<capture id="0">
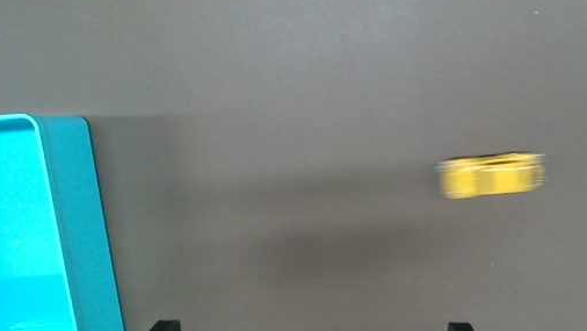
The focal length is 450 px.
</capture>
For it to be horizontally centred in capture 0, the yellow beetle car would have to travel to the left.
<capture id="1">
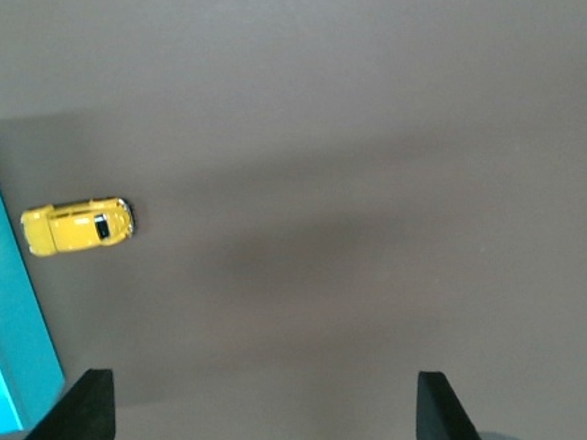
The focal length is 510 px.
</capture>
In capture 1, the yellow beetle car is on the left.
